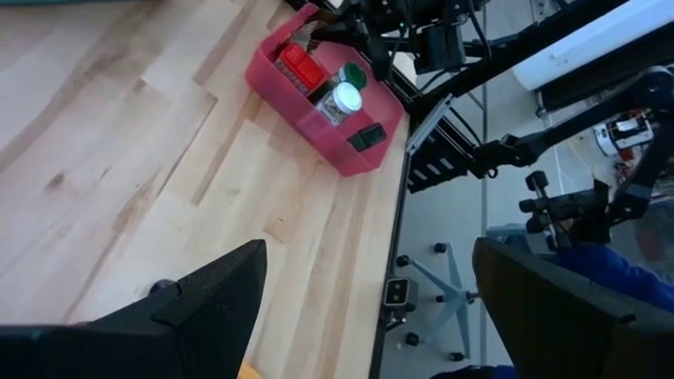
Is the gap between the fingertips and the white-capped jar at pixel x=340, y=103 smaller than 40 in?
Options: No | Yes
Yes

